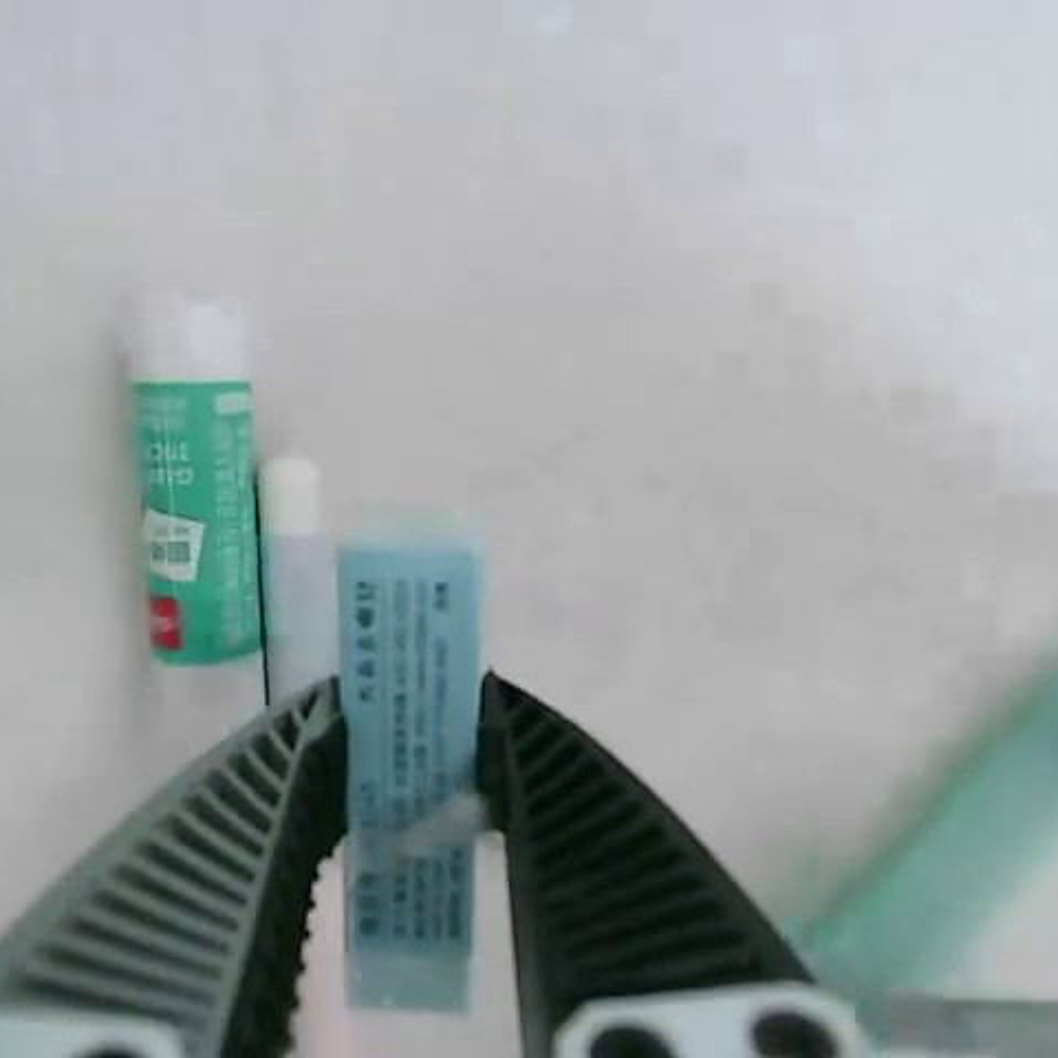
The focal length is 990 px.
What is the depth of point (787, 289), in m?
0.18
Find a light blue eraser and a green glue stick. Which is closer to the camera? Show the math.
Light blue eraser: pixel (411, 589), depth ≈ 11.7 cm
Green glue stick: pixel (190, 373), depth ≈ 16.2 cm
Compare the depths: 11.7 < 16.2
Closer to the camera: light blue eraser
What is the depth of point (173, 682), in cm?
18.8
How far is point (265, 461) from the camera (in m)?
0.18
